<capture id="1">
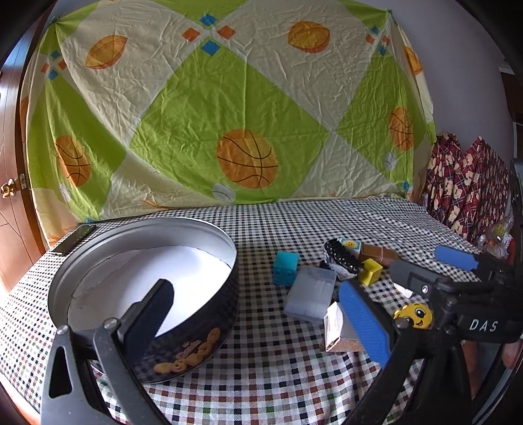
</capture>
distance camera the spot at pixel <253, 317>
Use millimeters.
219 millimetres

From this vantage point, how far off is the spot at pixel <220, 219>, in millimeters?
475 millimetres

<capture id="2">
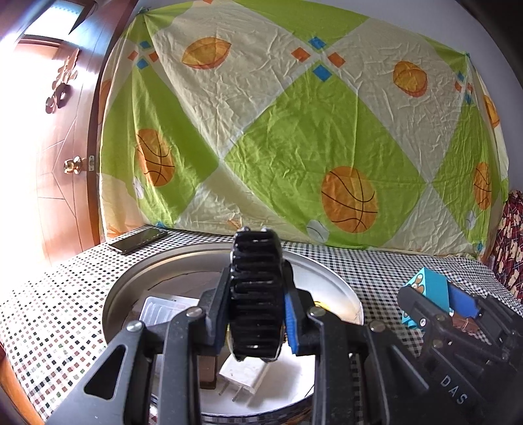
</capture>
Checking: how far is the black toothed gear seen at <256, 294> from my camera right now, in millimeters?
94 millimetres

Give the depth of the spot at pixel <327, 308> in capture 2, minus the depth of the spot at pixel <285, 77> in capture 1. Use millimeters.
-163 millimetres

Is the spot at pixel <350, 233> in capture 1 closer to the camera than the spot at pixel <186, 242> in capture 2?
yes

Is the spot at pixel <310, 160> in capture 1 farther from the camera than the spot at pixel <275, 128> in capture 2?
yes

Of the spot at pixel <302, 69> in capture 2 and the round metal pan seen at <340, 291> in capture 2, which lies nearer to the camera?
the round metal pan seen at <340, 291> in capture 2

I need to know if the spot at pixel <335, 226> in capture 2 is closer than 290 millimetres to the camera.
no

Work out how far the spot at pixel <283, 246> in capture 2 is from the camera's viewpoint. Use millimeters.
477 millimetres

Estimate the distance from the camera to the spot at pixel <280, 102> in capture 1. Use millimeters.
432 millimetres

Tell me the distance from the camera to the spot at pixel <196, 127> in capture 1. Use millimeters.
425 millimetres

